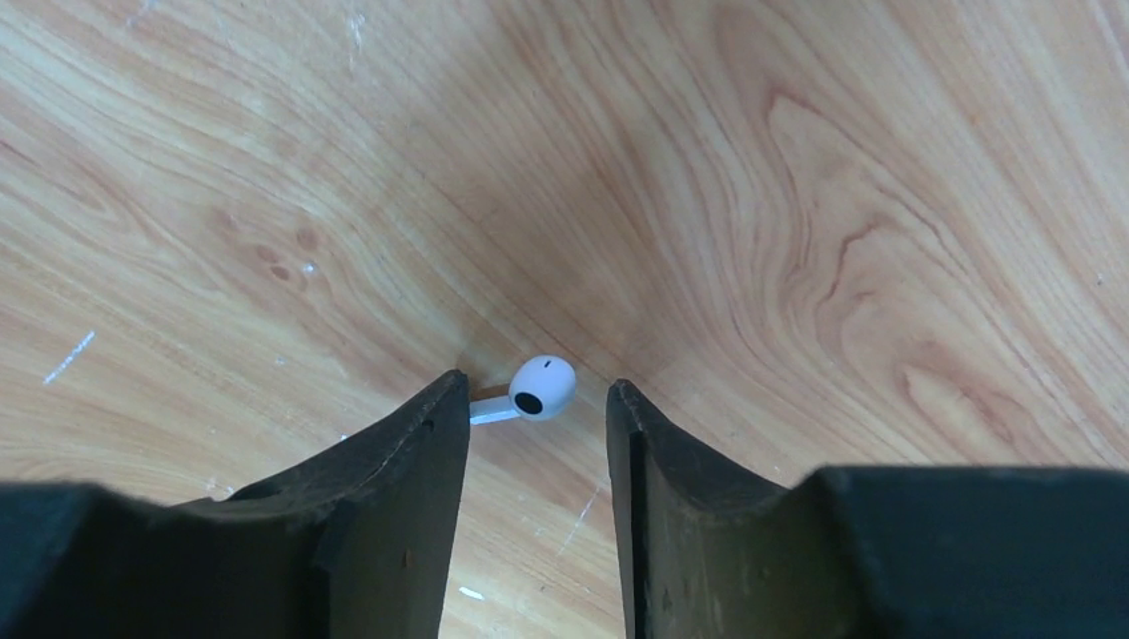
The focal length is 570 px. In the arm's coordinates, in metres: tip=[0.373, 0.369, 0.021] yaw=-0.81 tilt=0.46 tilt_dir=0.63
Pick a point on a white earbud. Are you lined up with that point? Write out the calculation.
White earbud: pixel (542, 386)
Spot straight below the gripper: (535, 385)
Error right in the image ≈ 0.002 m
Error up in the image ≈ 0.001 m
Image right, in the arm's axes = (cos(yaw), sin(yaw)) = (cos(-0.81), sin(-0.81)) = (0.689, -0.724)
Image up, in the arm's axes = (-sin(yaw), cos(yaw)) = (0.724, 0.689)
Move = error right · image right + error up · image up = 0.002 · (0.689, -0.724) + 0.001 · (0.724, 0.689) = (0.002, -0.001) m
Goal = tip + move = (0.373, 0.369) + (0.002, -0.001) = (0.375, 0.368) m
Distance to move = √(0.002² + (-0.001)²) = 0.002 m
Lined up (within 0.02 m)? 0.002 < 0.02, so yes
